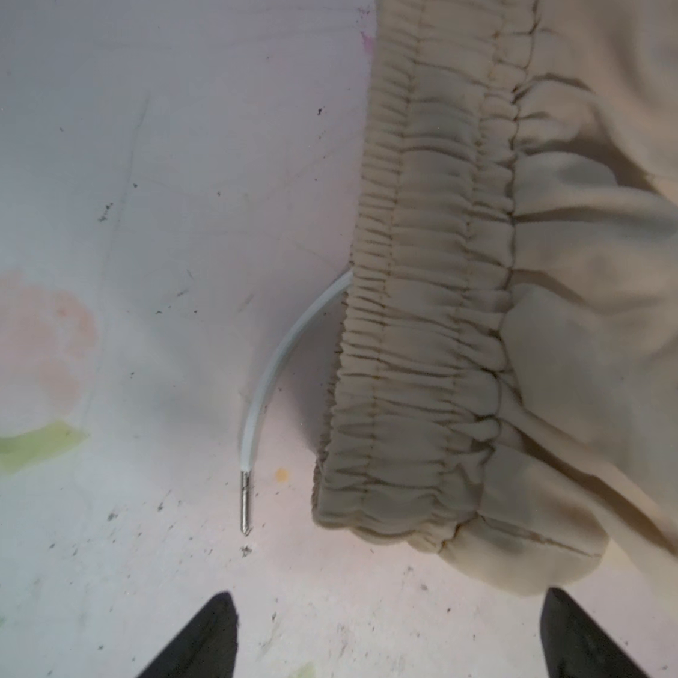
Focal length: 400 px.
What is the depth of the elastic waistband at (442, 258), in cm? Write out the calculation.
Real span ~ 5.4 cm
Endpoints: (353, 248), (510, 267)
Apparent span = sqrt((510 - 353)**2 + (267 - 248)**2) = 158 px
Depth = focal length * real span / apparent span = 400 * 5.4 / 158 = 13.7 cm
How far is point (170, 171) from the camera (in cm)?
12.7
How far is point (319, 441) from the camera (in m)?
0.140
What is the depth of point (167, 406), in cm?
13.0
